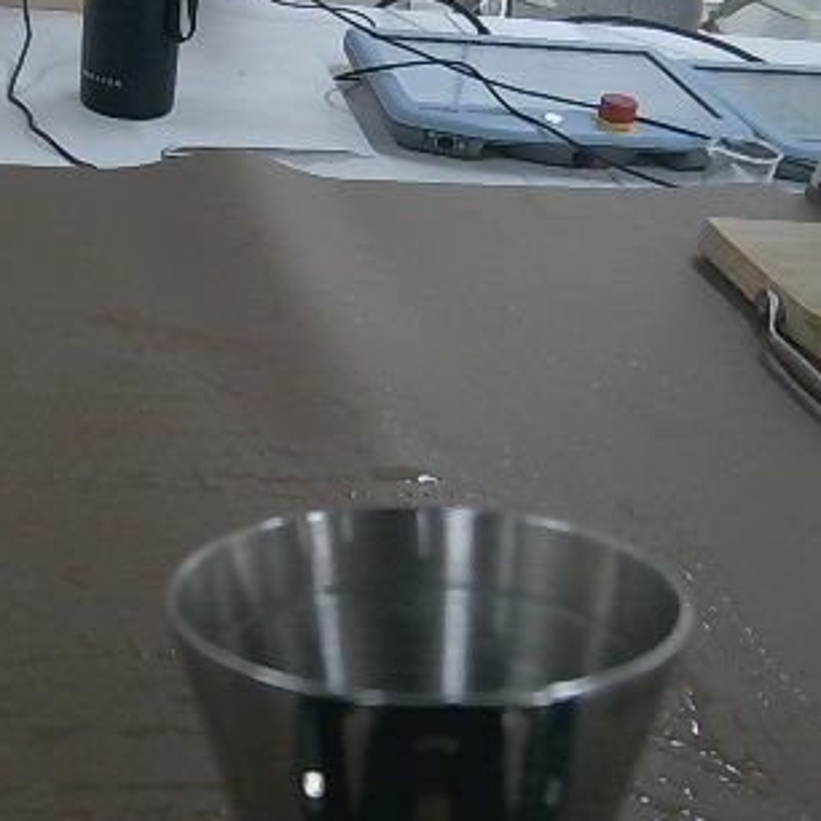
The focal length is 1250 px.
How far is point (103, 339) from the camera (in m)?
0.444
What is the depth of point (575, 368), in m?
0.473
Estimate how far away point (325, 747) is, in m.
0.146
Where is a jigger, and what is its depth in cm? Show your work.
Position in the image: (422, 816)
Opposite edges: (215, 749), (639, 749)
Size in pixels = 639 - 215 = 424 px
True size ≈ 5.3 cm
Depth = focal length * true size / size in pixels = 1250 * 5.3 / 424 = 15.6 cm
